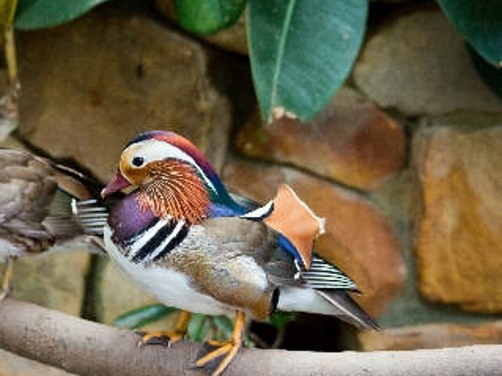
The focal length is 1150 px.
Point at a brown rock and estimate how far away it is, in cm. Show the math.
Pixel: (115, 88)
Endpoints: (3, 81), (228, 103)
Size in the image = √((228 - 3)² + (103 - 81)²) = 226 px
Real size ≈ 36.5 cm
Depth = focal length · real size / size in the image = 1150 · 36.5 / 226 = 185.7 cm
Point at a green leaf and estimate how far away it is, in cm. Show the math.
Pixel: (143, 315)
Endpoints: (114, 323), (175, 309)
Size in the image = √((175 - 114)² + (323 - 309)²) = 63 px
Real size ≈ 9.9 cm
Depth = focal length · real size / size in the image = 1150 · 9.9 / 63 = 180.7 cm
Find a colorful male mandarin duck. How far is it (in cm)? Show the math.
Pixel: (216, 247)
Endpoints: (112, 181), (376, 326)
Size in the image = √((376 - 112)² + (326 - 181)²) = 301 px
Real size ≈ 35.5 cm
Depth = focal length · real size / size in the image = 1150 · 35.5 / 301 = 135.6 cm
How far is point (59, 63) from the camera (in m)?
1.887
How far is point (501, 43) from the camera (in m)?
1.621
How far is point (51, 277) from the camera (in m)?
1.891
